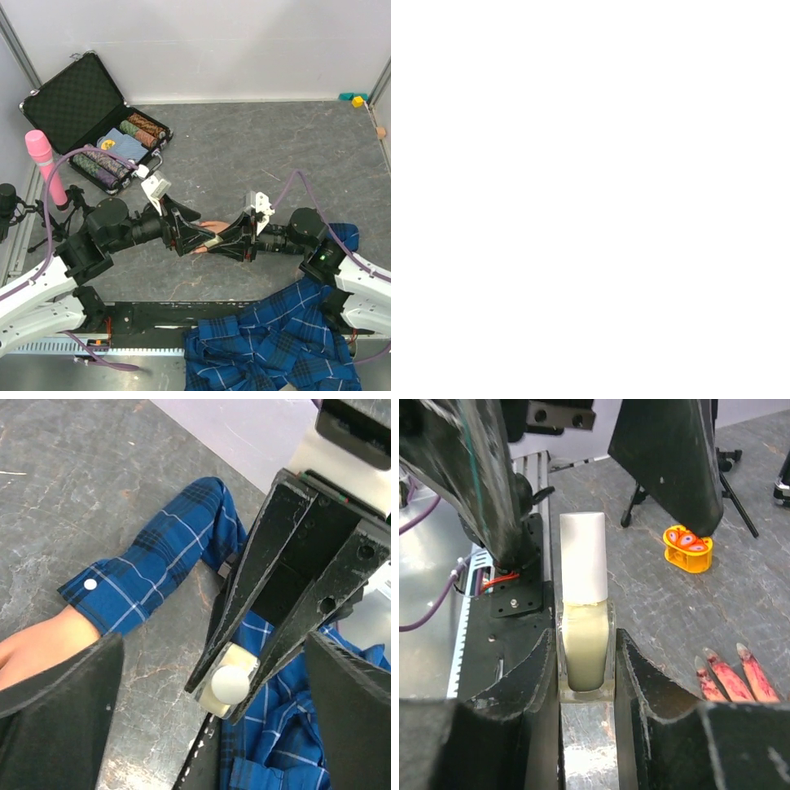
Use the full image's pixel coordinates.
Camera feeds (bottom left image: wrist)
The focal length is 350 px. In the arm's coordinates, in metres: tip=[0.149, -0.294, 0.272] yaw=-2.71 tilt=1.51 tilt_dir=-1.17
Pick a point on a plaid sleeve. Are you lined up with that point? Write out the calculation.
Plaid sleeve: at (152, 562)
Where the gripper would land if lowered vertically: (92, 755)
Error right in the picture ≈ 0.021 m
Error up in the picture ≈ 0.215 m
Picture right, in the arm's axes = (cos(yaw), sin(yaw)) = (cos(-2.71), sin(-2.71)) = (-0.908, -0.418)
Picture up, in the arm's axes = (-sin(yaw), cos(yaw)) = (0.418, -0.908)
Move = error right × picture right + error up × picture up = 0.021 × (-0.908, -0.418) + 0.215 × (0.418, -0.908) = (0.071, -0.204) m
Target = tip + move = (0.149, -0.294) + (0.071, -0.204) = (0.220, -0.498) m
Length of the move = √(0.071² + (-0.204)²) = 0.216 m
Lined up (within 0.02 m)? 0.216 ≥ 0.02, so no
